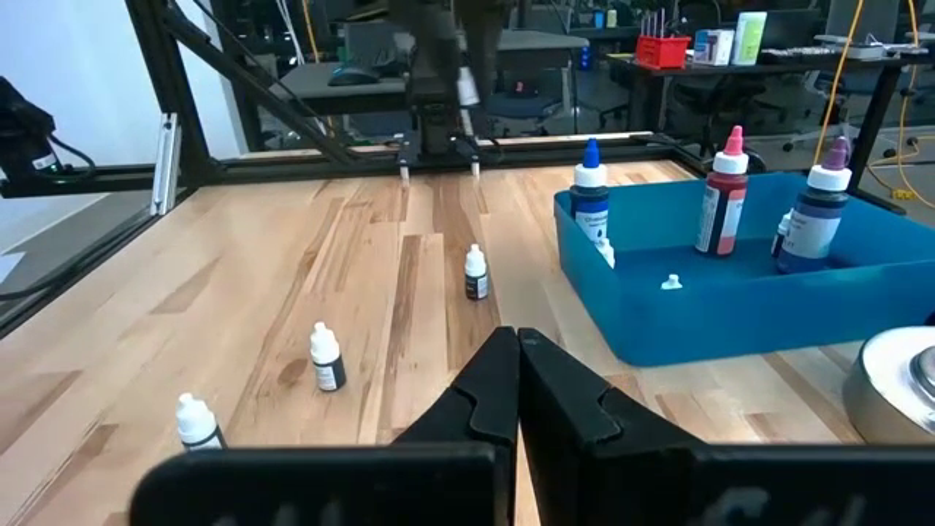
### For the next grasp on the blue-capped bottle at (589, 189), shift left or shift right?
right

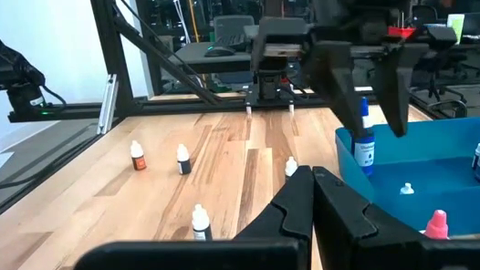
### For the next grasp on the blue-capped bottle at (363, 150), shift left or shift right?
right

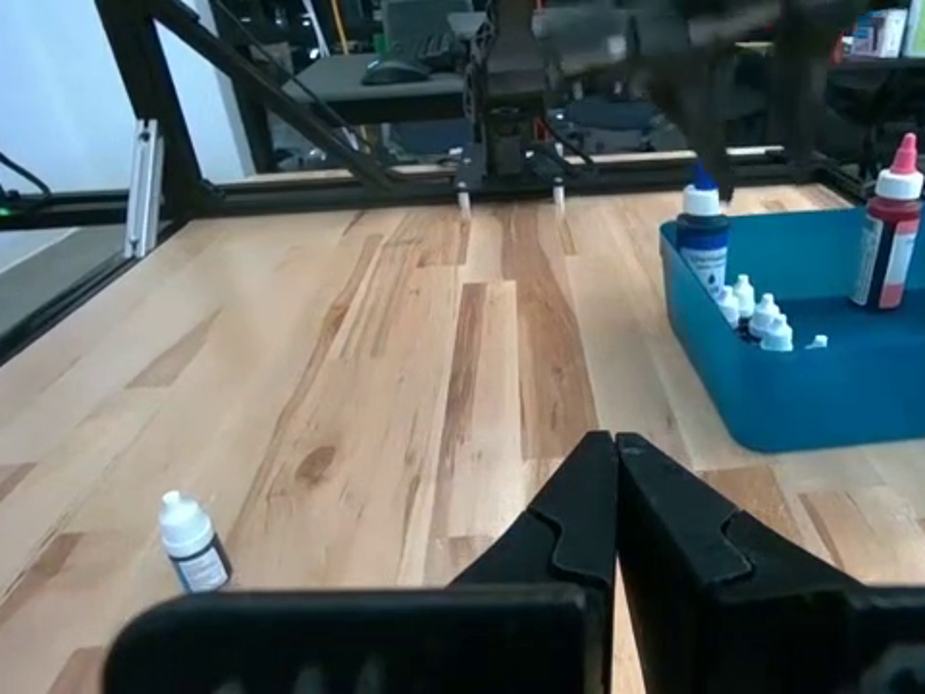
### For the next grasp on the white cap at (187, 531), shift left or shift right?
left

